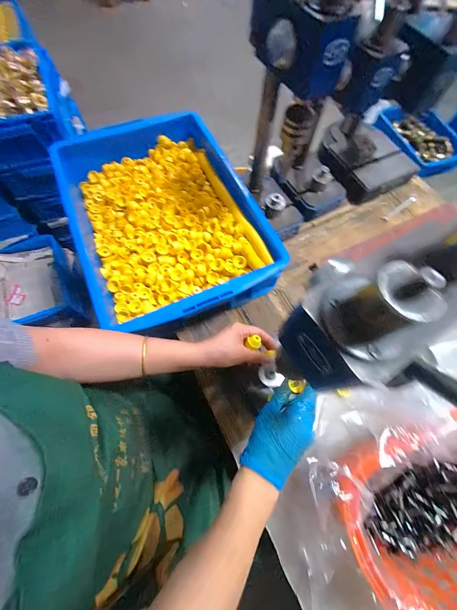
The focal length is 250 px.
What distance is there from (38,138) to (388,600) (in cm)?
117.6

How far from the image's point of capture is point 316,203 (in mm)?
636

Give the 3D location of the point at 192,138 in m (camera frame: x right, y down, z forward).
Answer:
(-0.090, -0.414, 0.621)

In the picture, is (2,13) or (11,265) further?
(2,13)

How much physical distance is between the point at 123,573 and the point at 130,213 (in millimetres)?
612

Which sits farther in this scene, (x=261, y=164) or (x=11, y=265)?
(x=11, y=265)

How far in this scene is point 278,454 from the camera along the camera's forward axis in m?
0.292

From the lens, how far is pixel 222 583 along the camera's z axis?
0.819ft

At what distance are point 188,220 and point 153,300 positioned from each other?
0.622 feet

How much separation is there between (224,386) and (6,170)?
0.932m

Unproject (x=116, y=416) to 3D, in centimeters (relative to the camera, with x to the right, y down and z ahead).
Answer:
(-16.4, 16.3, 36.7)

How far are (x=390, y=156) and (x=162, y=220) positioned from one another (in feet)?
2.061

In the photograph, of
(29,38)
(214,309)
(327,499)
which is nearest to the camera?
(327,499)

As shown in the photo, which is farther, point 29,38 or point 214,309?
point 29,38

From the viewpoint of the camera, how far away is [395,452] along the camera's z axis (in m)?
0.311

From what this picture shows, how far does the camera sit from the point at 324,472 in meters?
0.315

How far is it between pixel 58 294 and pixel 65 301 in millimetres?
36

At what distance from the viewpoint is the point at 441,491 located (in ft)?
1.255

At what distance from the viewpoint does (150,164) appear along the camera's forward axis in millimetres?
608

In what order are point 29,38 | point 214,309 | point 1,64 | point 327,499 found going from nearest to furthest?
point 327,499
point 214,309
point 1,64
point 29,38

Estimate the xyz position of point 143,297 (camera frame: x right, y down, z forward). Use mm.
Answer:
(-164, -15, 484)

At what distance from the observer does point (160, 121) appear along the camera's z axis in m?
0.579

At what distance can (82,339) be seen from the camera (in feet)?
1.101
